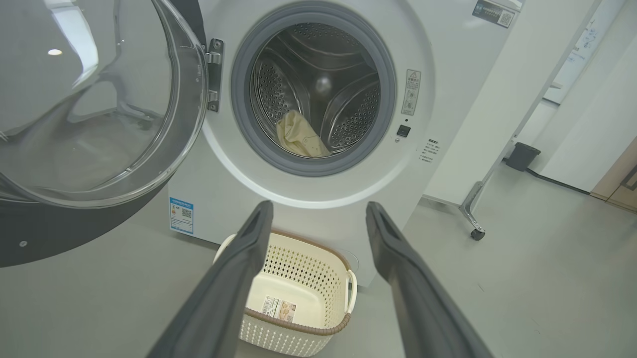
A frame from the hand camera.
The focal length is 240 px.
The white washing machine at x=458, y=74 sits 0.423 m from the camera.
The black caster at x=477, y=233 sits 1.156 m from the camera.
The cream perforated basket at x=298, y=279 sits 0.647 m from the camera.
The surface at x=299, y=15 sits 0.423 m from the camera.
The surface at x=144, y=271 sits 0.574 m from the camera.
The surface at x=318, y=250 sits 0.617 m from the camera.
